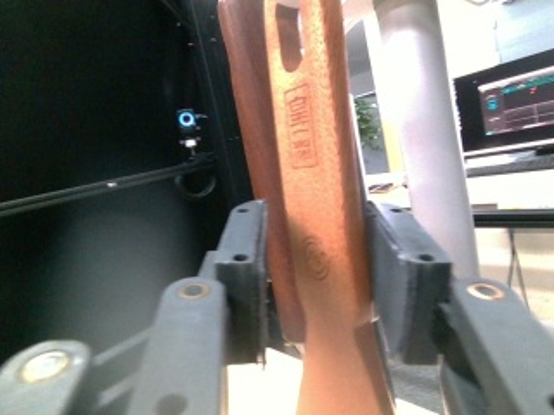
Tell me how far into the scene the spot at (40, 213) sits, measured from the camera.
About 1235 millimeters.
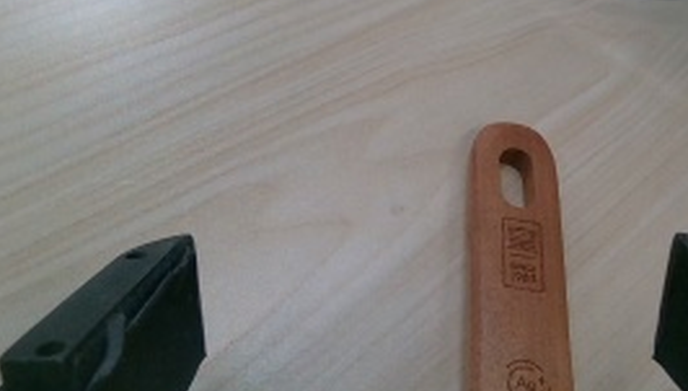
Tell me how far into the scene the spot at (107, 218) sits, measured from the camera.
About 143 millimeters.
